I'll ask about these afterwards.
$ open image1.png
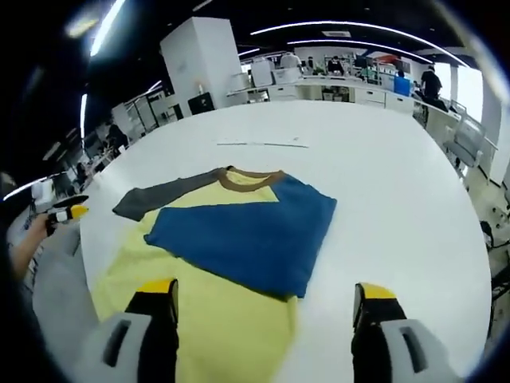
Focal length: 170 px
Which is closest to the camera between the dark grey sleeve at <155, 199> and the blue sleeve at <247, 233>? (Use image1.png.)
blue sleeve
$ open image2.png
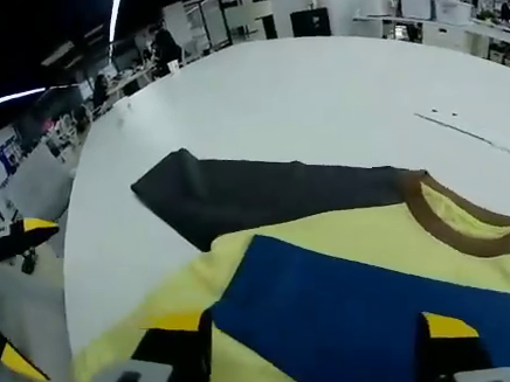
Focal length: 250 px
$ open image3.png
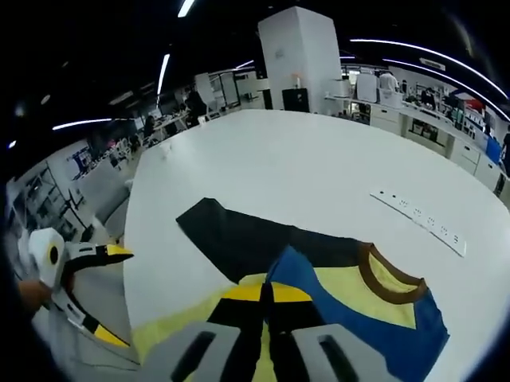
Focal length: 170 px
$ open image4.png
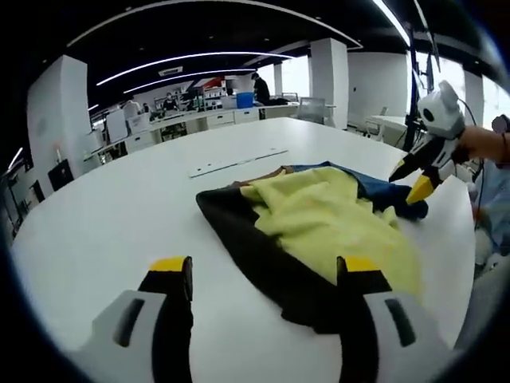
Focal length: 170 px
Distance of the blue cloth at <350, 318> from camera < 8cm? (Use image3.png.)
no
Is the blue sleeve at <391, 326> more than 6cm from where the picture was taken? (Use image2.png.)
yes
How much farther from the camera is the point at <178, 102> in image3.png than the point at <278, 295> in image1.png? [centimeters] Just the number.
402.3
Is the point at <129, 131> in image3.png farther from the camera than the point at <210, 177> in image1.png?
yes
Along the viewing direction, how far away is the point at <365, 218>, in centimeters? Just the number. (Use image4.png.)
16.8
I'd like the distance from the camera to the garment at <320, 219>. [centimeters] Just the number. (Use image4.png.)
18.1
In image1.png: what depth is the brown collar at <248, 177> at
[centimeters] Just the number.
33.4
